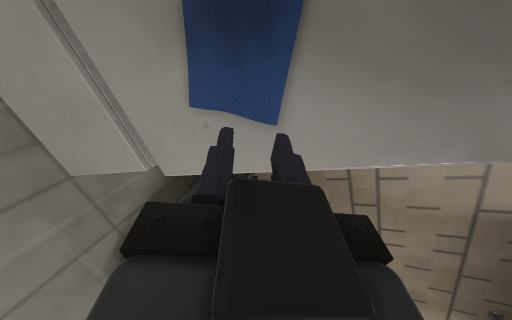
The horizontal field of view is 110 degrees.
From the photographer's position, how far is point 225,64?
0.787ft

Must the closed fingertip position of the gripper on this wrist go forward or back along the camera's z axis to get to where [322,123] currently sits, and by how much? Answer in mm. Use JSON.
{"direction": "forward", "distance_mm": 81}

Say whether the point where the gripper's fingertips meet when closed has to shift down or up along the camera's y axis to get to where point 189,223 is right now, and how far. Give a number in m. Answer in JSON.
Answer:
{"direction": "down", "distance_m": 0.037}

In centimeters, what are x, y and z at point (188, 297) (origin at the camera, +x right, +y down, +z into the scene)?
(-1.8, 3.7, 4.8)

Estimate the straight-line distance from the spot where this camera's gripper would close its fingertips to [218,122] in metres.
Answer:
0.171

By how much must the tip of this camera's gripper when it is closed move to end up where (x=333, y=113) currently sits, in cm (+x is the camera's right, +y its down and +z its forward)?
(10.0, -4.5, 6.9)

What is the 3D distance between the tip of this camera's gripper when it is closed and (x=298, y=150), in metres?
0.134

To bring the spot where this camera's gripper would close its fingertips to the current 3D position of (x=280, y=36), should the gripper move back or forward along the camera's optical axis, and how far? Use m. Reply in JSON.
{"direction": "forward", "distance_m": 0.043}

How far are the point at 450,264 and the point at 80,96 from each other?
2.096 meters

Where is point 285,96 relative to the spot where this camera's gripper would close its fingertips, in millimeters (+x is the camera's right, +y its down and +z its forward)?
(42, -71, 82)

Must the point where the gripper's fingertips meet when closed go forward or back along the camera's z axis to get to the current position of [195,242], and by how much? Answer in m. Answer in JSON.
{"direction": "back", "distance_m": 0.097}

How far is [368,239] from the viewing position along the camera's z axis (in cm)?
7.1

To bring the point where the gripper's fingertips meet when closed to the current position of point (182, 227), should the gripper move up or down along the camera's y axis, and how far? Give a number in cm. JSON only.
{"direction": "down", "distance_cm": 3.8}

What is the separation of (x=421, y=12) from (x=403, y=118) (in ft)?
0.312

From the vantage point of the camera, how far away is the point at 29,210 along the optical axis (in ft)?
2.800

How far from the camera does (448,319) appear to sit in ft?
4.869

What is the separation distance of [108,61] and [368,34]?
42.7cm

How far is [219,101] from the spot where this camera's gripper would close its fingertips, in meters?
0.147

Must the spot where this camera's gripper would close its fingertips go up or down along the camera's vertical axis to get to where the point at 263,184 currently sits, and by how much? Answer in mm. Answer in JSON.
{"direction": "down", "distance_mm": 21}

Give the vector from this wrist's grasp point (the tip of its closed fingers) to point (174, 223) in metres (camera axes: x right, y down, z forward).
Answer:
(-0.027, 0.037, -0.093)
